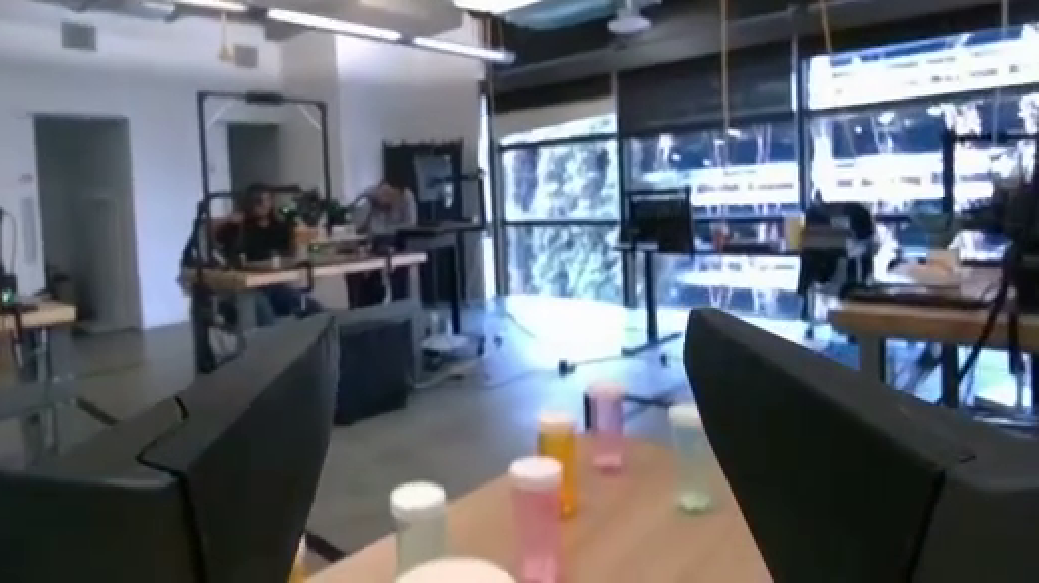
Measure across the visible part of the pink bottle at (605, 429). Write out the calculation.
Actual size ≈ 6.3 cm
Edges: (605, 382), (605, 471)
Size in pixels = 471 − 382 = 89 px
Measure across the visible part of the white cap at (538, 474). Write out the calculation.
Actual size ≈ 2.7 cm
Edges: (509, 474), (561, 474)
Size in pixels = 561 − 509 = 52 px
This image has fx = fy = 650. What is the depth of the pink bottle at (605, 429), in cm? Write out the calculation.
Distance from the camera = focal length × actual size / size in pixels = 650 × 6.3 / 89 = 46.0 cm
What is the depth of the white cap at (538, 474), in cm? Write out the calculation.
Distance from the camera = focal length × actual size / size in pixels = 650 × 2.7 / 52 = 33.8 cm
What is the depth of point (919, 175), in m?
3.709
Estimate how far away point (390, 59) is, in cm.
520.5
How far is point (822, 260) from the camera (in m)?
3.635
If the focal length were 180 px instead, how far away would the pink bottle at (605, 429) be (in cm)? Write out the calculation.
Distance from the camera = focal length × actual size / size in pixels = 180 × 6.3 / 89 = 12.7 cm
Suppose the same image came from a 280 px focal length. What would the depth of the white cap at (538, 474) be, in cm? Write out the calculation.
Distance from the camera = focal length × actual size / size in pixels = 280 × 2.7 / 52 = 14.5 cm
